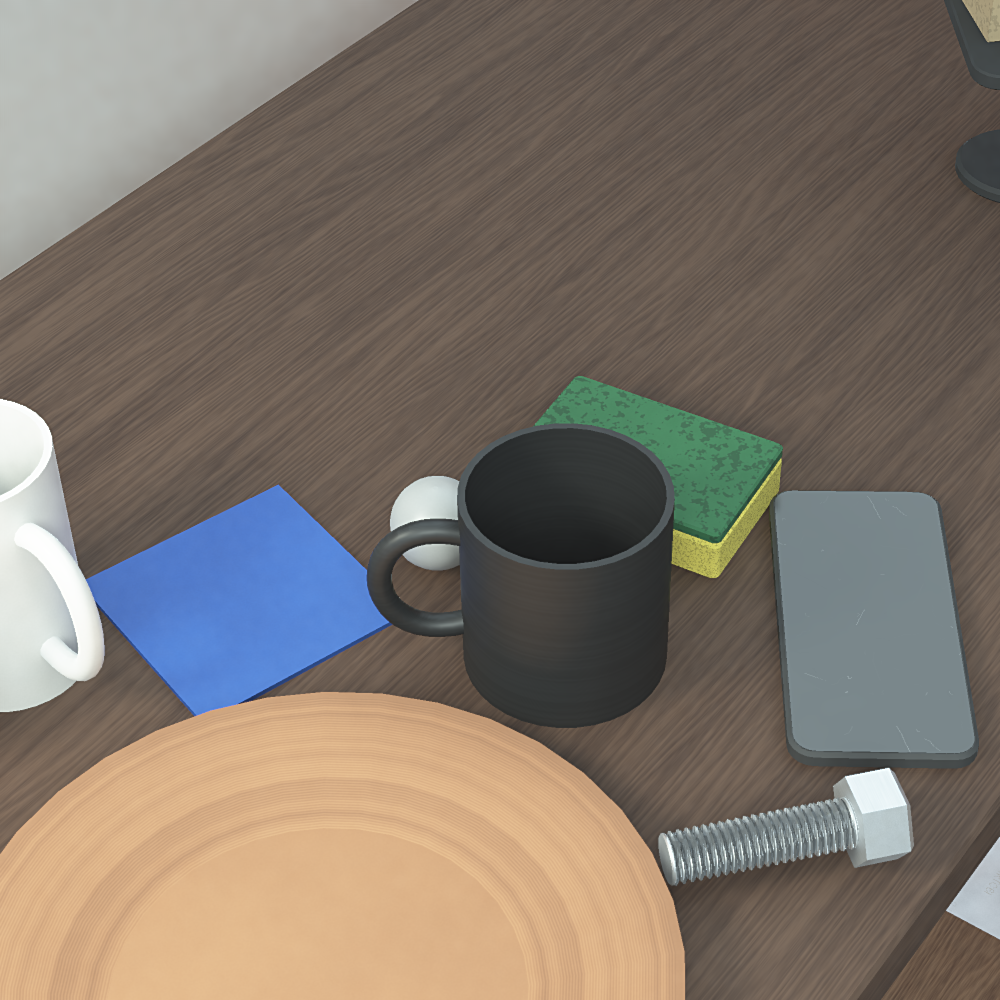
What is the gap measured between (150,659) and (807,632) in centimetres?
26.7

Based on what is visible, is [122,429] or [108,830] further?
[122,429]

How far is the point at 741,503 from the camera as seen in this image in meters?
0.917

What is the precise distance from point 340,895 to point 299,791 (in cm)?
4.9

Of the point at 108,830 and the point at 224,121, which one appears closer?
the point at 108,830

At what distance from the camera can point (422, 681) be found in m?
0.882

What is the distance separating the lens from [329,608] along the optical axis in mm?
910

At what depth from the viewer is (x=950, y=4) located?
3.535 feet

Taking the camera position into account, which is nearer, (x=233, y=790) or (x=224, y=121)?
(x=233, y=790)

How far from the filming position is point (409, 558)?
36.01 inches

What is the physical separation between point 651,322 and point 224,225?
9.06 inches

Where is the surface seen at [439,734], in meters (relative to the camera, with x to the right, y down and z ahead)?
(-0.023, 0.090, 0.838)

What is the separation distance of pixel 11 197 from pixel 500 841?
60.6 centimetres

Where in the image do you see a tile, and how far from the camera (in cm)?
[239,602], 91.4 cm

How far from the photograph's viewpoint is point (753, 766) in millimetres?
846

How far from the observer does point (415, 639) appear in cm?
89.9

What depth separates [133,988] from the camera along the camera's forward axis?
77.0 cm

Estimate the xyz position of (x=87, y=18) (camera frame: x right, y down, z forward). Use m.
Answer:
(-0.235, -0.274, 1.247)
